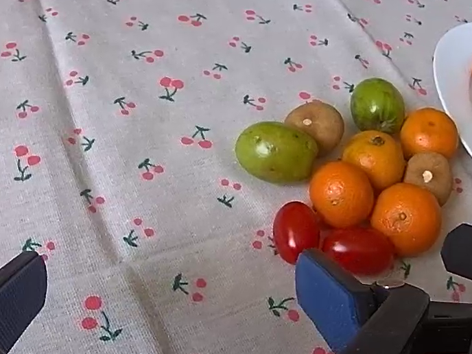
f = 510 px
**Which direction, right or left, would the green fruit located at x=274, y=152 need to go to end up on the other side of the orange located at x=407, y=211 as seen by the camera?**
Right

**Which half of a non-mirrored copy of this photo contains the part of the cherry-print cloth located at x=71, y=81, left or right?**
Left

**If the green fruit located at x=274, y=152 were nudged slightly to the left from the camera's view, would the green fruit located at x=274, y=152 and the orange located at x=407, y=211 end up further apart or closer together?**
Further apart

